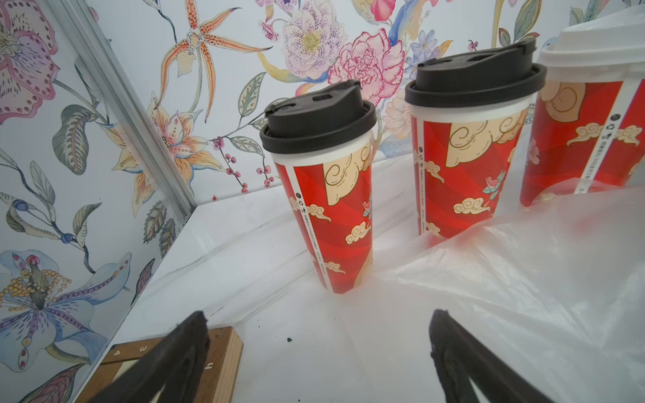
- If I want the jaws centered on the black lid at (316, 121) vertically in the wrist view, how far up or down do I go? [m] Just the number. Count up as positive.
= 0.06
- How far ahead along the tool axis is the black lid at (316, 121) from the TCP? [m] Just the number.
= 0.08
